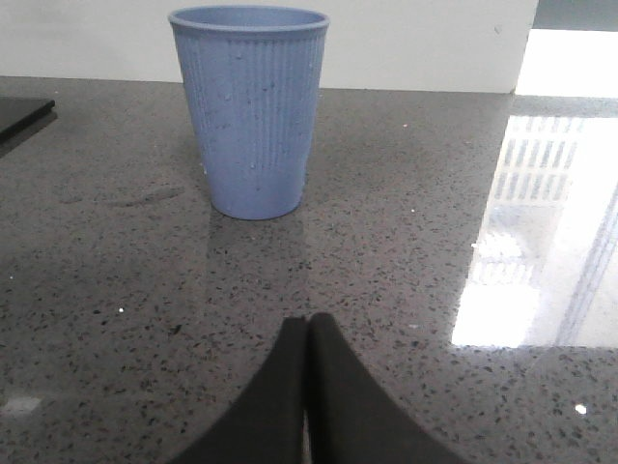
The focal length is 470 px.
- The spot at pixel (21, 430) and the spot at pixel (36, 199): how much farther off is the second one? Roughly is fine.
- approximately 13cm
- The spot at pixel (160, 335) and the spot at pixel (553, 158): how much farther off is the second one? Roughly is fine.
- approximately 19cm
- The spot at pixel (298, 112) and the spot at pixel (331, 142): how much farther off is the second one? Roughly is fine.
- approximately 15cm
